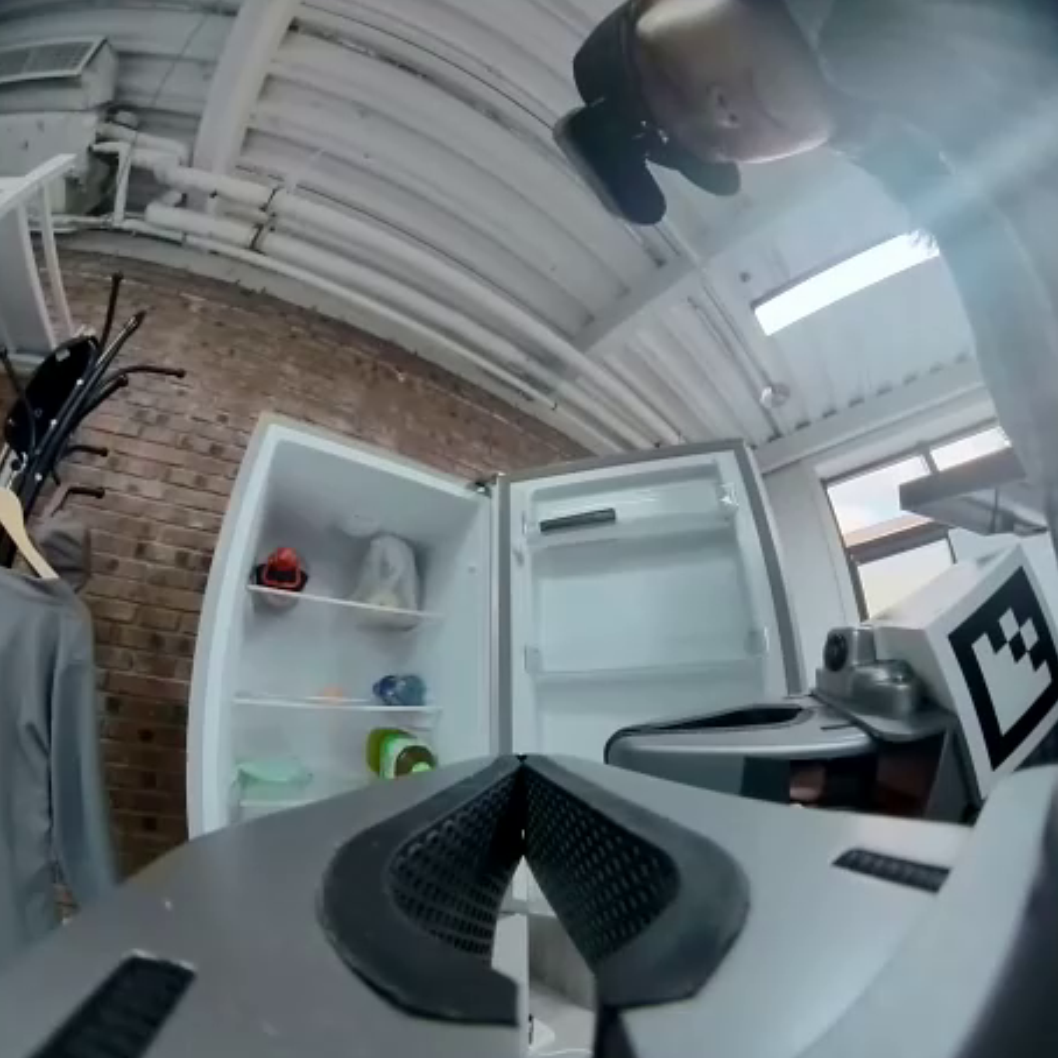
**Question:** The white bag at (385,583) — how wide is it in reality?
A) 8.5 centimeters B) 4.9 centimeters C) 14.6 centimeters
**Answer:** C) 14.6 centimeters

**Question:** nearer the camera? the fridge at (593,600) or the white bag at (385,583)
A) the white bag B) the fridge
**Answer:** B) the fridge

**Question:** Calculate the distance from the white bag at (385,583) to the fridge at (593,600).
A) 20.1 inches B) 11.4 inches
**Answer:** A) 20.1 inches

